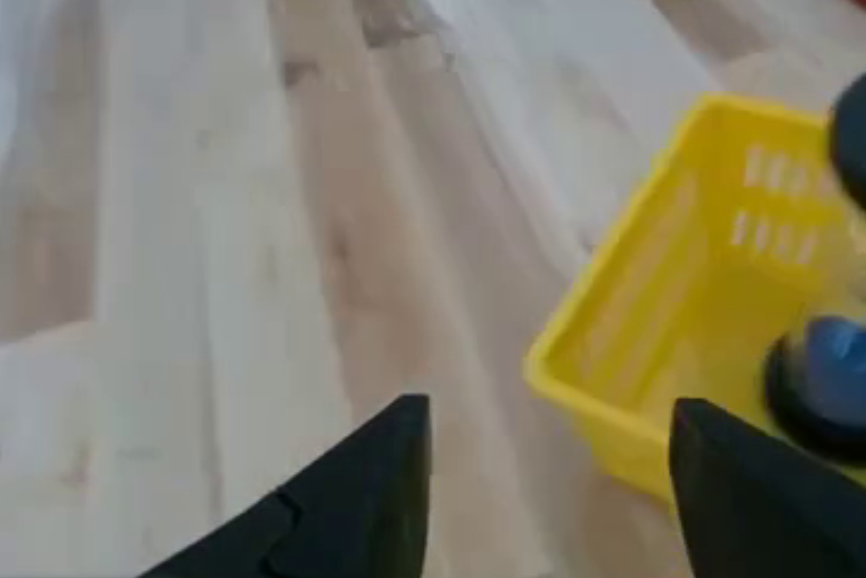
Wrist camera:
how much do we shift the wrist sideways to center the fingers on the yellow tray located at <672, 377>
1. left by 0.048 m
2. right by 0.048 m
2

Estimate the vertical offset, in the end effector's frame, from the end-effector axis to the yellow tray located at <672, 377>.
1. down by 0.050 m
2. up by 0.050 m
1

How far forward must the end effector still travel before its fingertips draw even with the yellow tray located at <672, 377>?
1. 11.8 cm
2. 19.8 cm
1

